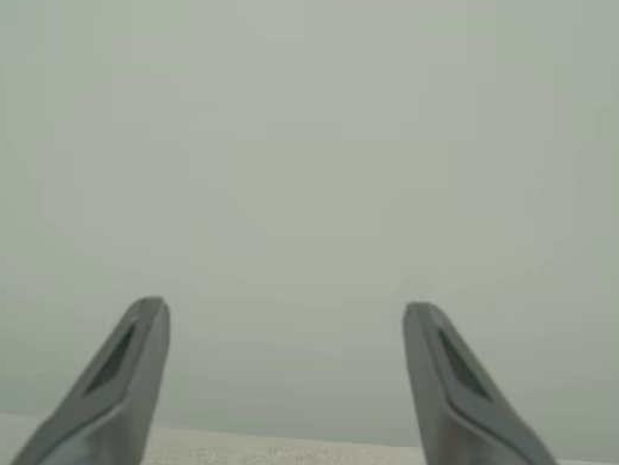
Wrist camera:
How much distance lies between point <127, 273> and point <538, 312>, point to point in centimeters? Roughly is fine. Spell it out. forty-six centimetres
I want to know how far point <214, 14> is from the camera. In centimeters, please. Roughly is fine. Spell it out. fifty-eight centimetres
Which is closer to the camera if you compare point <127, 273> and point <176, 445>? point <176, 445>
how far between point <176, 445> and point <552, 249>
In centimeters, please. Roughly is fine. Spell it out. forty-two centimetres
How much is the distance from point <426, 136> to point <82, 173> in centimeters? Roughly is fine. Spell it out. thirty-seven centimetres
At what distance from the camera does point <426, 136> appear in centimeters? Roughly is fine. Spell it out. sixty centimetres
